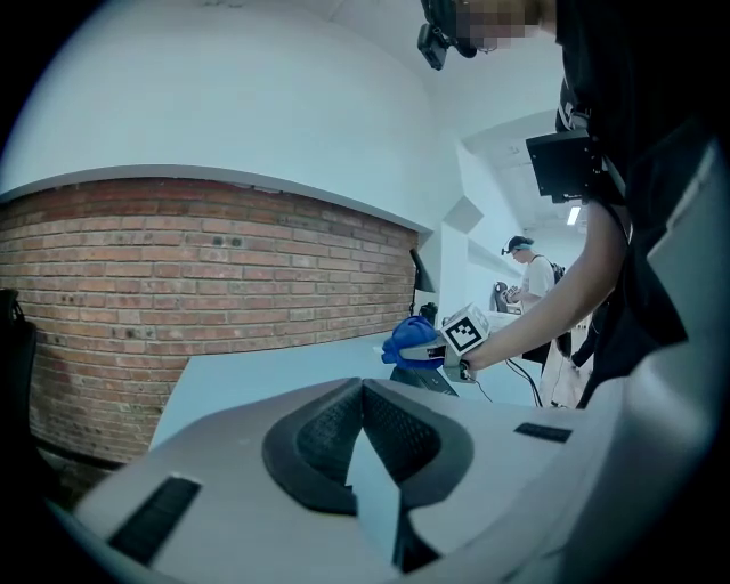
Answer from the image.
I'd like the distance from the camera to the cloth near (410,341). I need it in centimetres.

39.3 cm

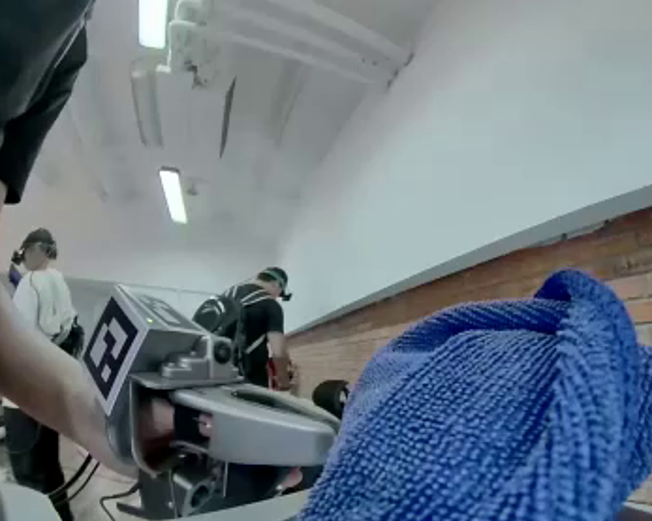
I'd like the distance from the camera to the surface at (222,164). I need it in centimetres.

332.7 cm

